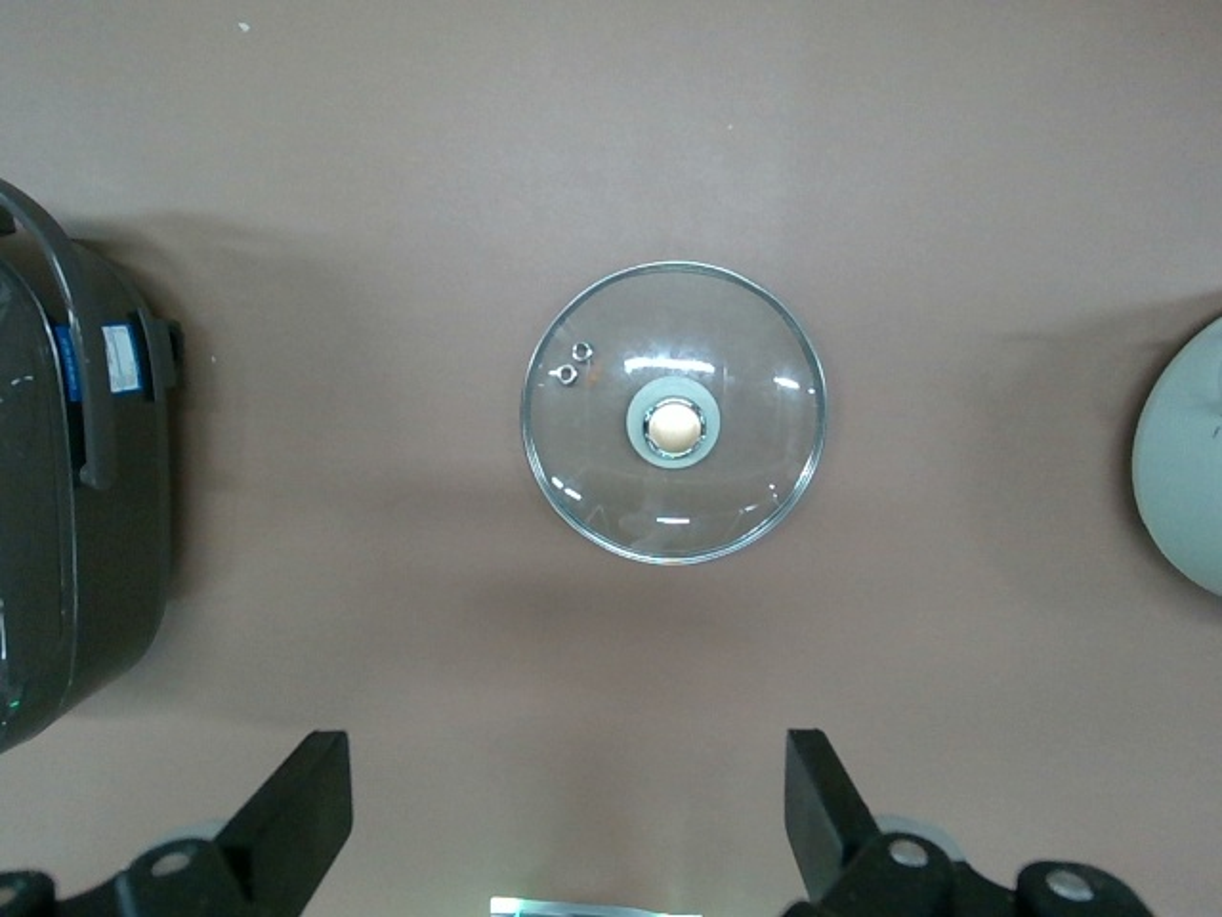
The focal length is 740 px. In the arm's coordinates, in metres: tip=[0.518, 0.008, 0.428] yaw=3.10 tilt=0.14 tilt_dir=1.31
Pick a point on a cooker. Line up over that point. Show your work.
Cooker: at (67, 478)
Where the gripper would land: (620, 422)
Error right in the image ≈ -0.334 m
Error up in the image ≈ -0.001 m
Image right, in the arm's axes = (cos(yaw), sin(yaw)) = (cos(3.10), sin(3.10)) = (-0.999, 0.042)
Image up, in the arm's axes = (-sin(yaw), cos(yaw)) = (-0.042, -0.999)
Move = error right × image right + error up × image up = -0.334 × (-0.999, 0.042) + (-0.001) × (-0.042, -0.999) = (0.334, -0.013) m
New position = tip + move = (0.518, 0.008) + (0.334, -0.013) = (0.852, -0.005) m
Distance to move = √(0.334² + (-0.013)²) = 0.334 m
Lined up already (within 0.02 m)? 0.334 ≥ 0.02, so no
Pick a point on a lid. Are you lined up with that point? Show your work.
Lid: at (674, 411)
Where the gripper would land: (620, 422)
Error right in the image ≈ 0.041 m
Error up in the image ≈ 0.014 m
Image right, in the arm's axes = (cos(yaw), sin(yaw)) = (cos(3.10), sin(3.10)) = (-0.999, 0.042)
Image up, in the arm's axes = (-sin(yaw), cos(yaw)) = (-0.042, -0.999)
Move = error right × image right + error up × image up = 0.041 × (-0.999, 0.042) + 0.014 × (-0.042, -0.999) = (-0.042, -0.012) m
New position = tip + move = (0.518, 0.008) + (-0.042, -0.012) = (0.476, -0.004) m
Distance to move = √((-0.042)² + (-0.012)²) = 0.044 m
Lined up (within 0.02 m)? 0.044 ≥ 0.02, so no
